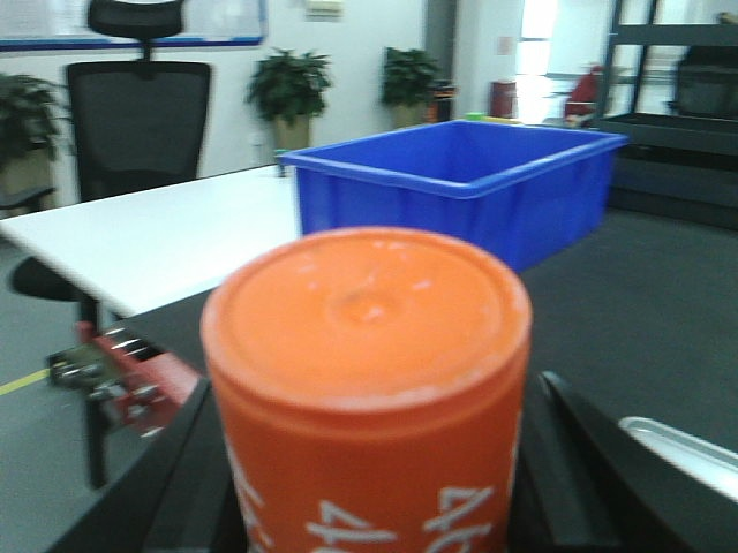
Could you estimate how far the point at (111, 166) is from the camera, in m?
1.841m

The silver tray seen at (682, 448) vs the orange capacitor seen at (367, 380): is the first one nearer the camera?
no

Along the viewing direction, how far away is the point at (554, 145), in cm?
105.9cm

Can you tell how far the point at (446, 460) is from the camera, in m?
0.070m

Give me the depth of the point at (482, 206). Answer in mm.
723mm

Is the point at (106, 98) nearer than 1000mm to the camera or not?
no

